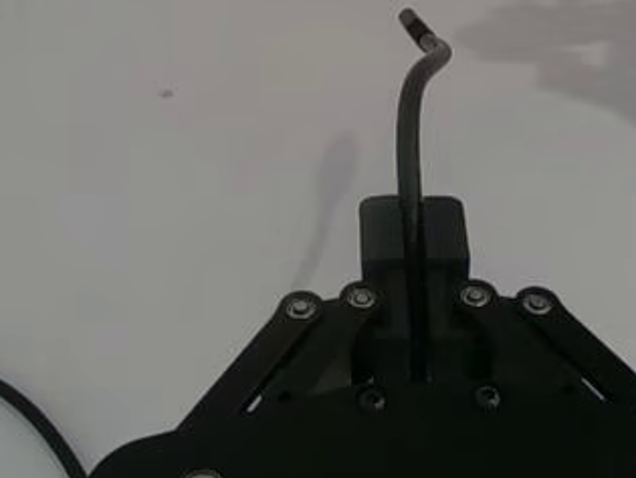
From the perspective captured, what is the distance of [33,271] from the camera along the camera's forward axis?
0.319 meters

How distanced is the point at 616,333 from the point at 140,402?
0.526 ft

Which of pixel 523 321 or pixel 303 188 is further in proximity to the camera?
pixel 303 188

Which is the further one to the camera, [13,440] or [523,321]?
[13,440]

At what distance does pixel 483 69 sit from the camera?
13.14 inches

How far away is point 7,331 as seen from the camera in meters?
0.306

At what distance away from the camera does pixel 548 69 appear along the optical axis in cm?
32.7

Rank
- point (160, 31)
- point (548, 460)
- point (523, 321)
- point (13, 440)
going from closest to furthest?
1. point (548, 460)
2. point (523, 321)
3. point (13, 440)
4. point (160, 31)

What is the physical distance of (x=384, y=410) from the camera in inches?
4.36

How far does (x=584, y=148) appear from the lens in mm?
301

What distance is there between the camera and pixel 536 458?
102 mm

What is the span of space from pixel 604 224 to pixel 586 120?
51mm

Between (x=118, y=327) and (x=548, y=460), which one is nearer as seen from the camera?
(x=548, y=460)

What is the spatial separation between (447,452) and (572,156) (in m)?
0.220

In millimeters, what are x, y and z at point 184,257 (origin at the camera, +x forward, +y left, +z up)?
(309, 50, -6)

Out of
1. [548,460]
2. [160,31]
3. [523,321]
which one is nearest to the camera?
[548,460]

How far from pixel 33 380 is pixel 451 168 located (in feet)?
0.558

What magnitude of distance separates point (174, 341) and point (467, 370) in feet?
0.538

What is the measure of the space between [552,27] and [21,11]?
274 millimetres

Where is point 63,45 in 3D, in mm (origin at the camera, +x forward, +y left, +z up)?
(398, 126, 97)

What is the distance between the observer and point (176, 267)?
0.307 m

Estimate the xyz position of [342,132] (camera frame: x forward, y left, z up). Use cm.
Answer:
(32.9, -1.0, 4.5)

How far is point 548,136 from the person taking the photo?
307 mm
